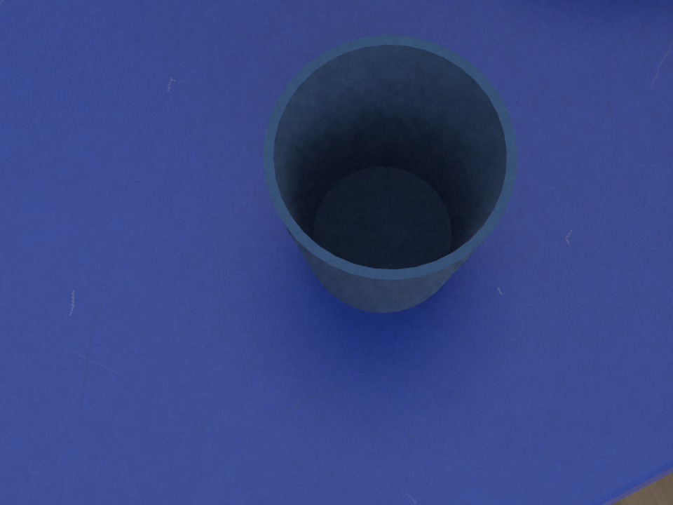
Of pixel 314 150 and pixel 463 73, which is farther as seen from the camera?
pixel 314 150

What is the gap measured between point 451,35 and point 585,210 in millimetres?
74

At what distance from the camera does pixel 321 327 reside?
75.2 centimetres

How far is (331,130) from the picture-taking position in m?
0.718

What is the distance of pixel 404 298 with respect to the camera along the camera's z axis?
71.4cm

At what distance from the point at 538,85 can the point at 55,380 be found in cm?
18.6

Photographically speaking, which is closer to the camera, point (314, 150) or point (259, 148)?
point (314, 150)

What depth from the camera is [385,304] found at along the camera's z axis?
2.388ft

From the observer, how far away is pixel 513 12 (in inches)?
30.61

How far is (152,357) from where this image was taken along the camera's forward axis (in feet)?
2.459

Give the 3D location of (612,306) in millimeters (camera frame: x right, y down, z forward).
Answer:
(89, 17, 754)

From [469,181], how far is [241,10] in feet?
0.360

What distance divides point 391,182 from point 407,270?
105 mm

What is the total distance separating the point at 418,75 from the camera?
0.690 metres

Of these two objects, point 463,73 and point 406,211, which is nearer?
point 463,73

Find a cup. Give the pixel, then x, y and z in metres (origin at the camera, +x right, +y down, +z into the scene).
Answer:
(388,167), at (0.017, -0.028, 0.761)

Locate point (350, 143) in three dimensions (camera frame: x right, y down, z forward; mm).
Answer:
(4, -34, 736)

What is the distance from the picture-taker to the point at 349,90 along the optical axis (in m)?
0.698
